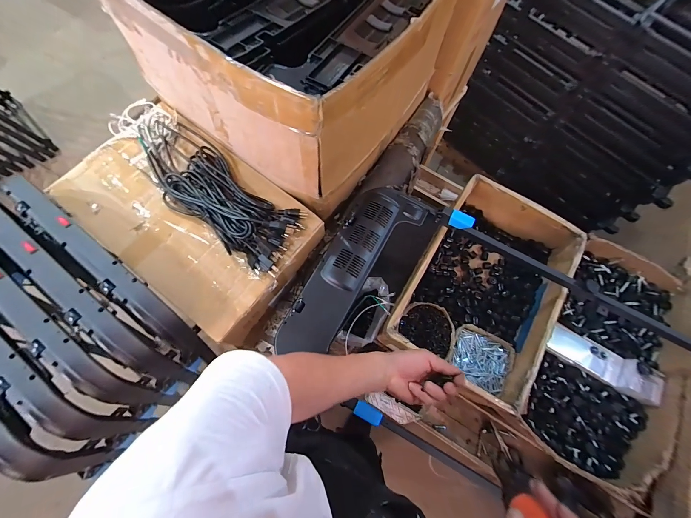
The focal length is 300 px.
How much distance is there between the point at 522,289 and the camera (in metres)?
0.88

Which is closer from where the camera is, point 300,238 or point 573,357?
point 300,238

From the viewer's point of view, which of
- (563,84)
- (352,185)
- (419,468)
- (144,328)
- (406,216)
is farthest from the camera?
(419,468)

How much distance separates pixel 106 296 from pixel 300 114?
1.447ft

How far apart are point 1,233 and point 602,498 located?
4.592ft

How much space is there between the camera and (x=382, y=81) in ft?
1.77

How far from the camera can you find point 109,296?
1.636 feet

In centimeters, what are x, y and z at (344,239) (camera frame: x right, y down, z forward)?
(-0.2, -4.6, 69.3)

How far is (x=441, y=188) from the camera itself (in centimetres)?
111.6

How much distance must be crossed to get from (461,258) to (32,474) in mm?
1025

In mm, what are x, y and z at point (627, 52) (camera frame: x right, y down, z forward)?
(1003, -736, 1059)

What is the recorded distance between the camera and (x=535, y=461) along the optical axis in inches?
30.30

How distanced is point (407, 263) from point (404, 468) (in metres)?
1.05

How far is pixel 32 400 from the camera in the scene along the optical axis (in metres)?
0.45

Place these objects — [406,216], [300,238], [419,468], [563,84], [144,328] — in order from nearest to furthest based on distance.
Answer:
[144,328] < [300,238] < [406,216] < [563,84] < [419,468]

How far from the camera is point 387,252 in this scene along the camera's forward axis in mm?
1094

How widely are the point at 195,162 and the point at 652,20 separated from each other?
1.44 m

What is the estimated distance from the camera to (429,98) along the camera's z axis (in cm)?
92.0

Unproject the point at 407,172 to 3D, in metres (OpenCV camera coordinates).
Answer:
(0.172, -0.240, 0.822)

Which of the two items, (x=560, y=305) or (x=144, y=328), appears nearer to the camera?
(x=144, y=328)

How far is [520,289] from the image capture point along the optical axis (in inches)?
34.45

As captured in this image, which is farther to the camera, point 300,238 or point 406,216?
point 406,216

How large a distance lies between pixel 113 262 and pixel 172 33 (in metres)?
0.40
